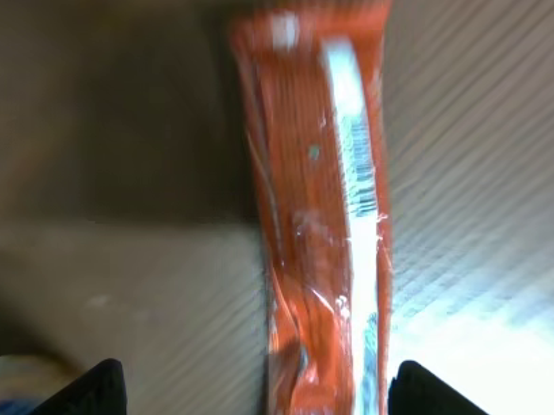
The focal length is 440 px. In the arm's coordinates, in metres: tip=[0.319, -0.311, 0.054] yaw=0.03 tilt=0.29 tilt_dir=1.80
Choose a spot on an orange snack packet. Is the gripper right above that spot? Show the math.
Orange snack packet: at (322, 231)
Where the gripper would land: (261, 296)
Gap right in the image ~ 0.018 m
Gap up in the image ~ 0.028 m
Image right, in the arm's axes = (cos(yaw), sin(yaw)) = (cos(0.03), sin(0.03)) = (1.000, 0.030)
Image up, in the arm's axes = (-sin(yaw), cos(yaw)) = (-0.030, 1.000)
Move = gap right * image right + gap up * image up = 0.018 * (1.000, 0.030) + 0.028 * (-0.030, 1.000) = (0.017, 0.029) m
Target = tip + move = (0.319, -0.311) + (0.017, 0.029) = (0.336, -0.282) m
Distance to move = sqrt(0.017**2 + 0.029**2) = 0.034 m
Lined up (within 0.02 m)? 0.034 >= 0.02, so no
